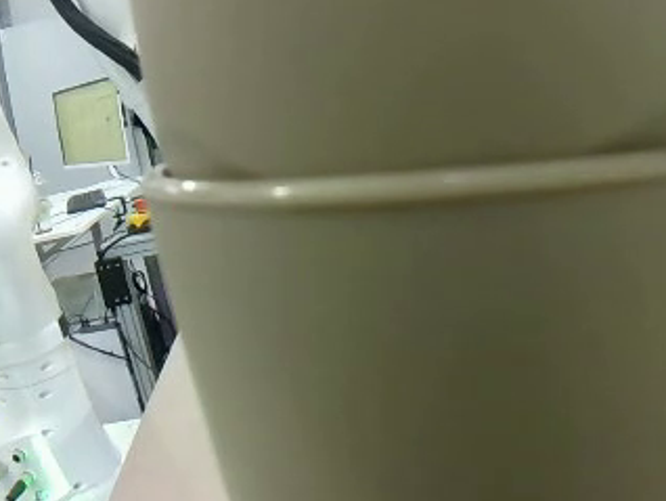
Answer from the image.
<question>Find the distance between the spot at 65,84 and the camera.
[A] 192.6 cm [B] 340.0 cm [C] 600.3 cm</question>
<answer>B</answer>
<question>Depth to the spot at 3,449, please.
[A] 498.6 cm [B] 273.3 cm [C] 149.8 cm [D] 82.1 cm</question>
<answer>D</answer>
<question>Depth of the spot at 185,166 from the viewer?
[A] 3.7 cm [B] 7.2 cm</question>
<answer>B</answer>
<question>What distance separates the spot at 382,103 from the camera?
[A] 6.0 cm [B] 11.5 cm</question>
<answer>A</answer>
